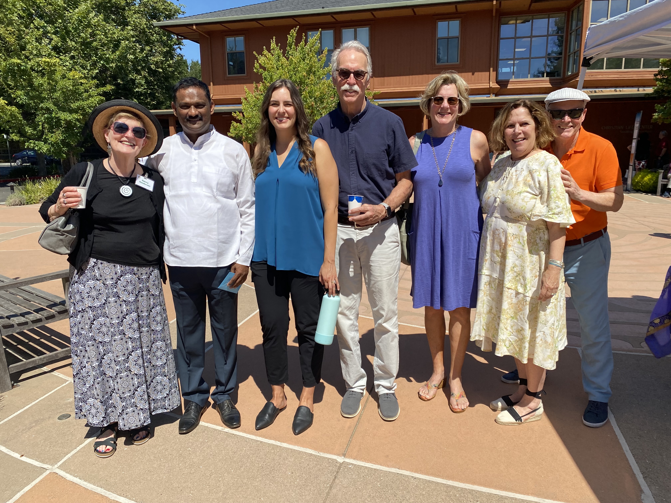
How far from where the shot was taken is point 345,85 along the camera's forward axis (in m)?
2.71

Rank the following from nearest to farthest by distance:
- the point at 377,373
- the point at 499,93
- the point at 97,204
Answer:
1. the point at 97,204
2. the point at 377,373
3. the point at 499,93

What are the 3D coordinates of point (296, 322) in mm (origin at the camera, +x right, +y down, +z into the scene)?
(-254, 460, 2922)

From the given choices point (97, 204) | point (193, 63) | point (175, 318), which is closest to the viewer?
point (97, 204)

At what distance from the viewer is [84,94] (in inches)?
696

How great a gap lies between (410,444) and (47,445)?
2.13 meters

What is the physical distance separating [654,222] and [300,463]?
10.6 metres

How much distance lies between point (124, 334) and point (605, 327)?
2917 mm

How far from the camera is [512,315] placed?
107 inches

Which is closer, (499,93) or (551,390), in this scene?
(551,390)

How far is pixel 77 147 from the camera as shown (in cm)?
1859

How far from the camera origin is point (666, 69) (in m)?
14.7

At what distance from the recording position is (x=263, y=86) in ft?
34.6

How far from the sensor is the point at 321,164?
8.67 feet

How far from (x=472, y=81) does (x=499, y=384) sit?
17208 millimetres

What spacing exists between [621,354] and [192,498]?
11.2 ft

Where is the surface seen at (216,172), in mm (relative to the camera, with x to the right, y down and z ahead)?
(-705, -471, 2668)

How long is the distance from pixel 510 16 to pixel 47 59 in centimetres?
1769

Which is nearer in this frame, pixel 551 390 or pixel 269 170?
pixel 269 170

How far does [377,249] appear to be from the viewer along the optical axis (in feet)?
9.41

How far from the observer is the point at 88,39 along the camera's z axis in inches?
968

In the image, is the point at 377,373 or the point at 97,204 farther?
the point at 377,373

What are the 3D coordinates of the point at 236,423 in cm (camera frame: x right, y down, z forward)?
(-62, 108, 282)
